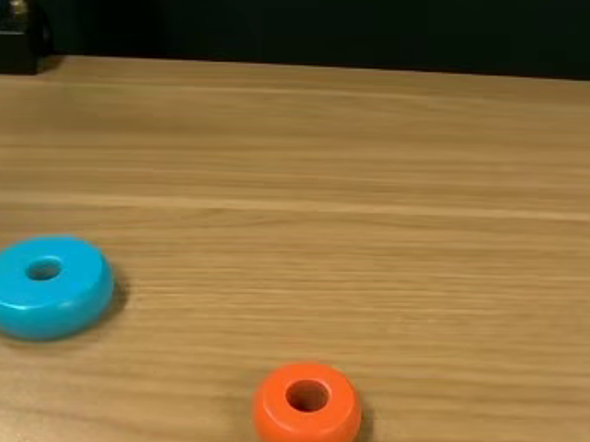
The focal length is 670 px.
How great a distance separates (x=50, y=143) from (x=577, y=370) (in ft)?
1.20

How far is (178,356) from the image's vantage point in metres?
0.30

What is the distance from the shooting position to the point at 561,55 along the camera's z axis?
27.99 inches

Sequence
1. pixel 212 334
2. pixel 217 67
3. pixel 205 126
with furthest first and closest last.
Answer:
pixel 217 67 > pixel 205 126 > pixel 212 334

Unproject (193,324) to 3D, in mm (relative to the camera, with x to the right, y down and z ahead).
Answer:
(-49, 51, 324)

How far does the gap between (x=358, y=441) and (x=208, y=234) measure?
16.3 centimetres

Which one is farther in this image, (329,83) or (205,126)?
(329,83)

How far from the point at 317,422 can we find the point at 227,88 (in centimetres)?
36.8

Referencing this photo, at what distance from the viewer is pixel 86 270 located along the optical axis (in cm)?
32.3

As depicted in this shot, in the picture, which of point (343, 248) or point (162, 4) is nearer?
point (343, 248)

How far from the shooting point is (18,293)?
0.31 metres

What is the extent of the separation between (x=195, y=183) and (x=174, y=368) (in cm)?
16.4

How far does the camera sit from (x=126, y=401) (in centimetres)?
28.2

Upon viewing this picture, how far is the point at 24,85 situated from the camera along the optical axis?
550 millimetres

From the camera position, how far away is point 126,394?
0.28m

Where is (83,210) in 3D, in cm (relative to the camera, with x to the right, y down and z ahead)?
(-12.6, -0.6, 40.2)

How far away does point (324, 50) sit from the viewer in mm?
726

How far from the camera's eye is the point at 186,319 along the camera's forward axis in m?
0.33

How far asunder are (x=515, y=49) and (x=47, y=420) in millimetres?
609

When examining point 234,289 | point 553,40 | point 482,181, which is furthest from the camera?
point 553,40

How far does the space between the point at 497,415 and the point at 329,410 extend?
81 mm

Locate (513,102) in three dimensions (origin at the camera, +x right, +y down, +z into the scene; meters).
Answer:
(0.183, -0.099, 0.569)

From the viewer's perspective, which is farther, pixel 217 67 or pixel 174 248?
pixel 217 67
